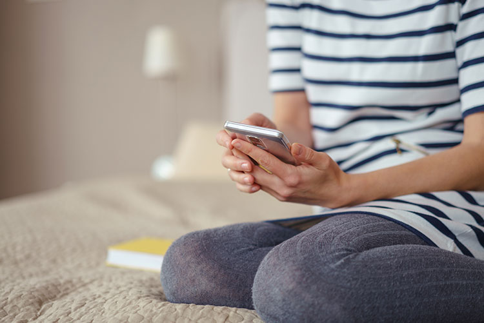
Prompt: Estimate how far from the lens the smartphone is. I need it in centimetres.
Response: 94.3 cm.

